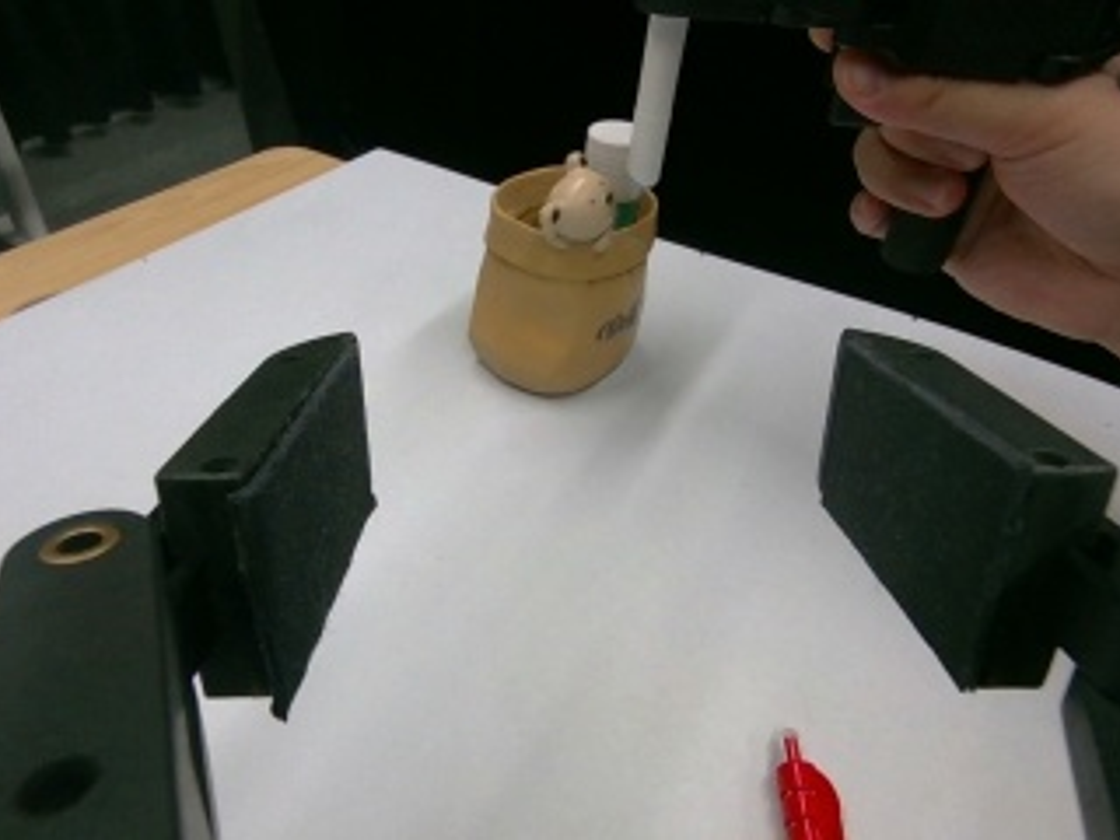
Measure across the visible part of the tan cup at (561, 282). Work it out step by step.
Actual size: about 7.3 cm
Edges: (482, 267), (643, 299)
Size in pixels = sqrt((643 - 482)^2 + (299 - 267)^2) = 164 px
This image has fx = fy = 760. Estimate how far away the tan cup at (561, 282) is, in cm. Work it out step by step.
Distance from the camera = focal length * actual size / size in pixels = 760 * 7.3 / 164 = 33.8 cm
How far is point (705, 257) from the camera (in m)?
0.453
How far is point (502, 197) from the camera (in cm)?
32.9
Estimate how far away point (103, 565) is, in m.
0.069
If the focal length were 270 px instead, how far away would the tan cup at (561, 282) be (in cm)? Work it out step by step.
Distance from the camera = focal length * actual size / size in pixels = 270 * 7.3 / 164 = 12.0 cm
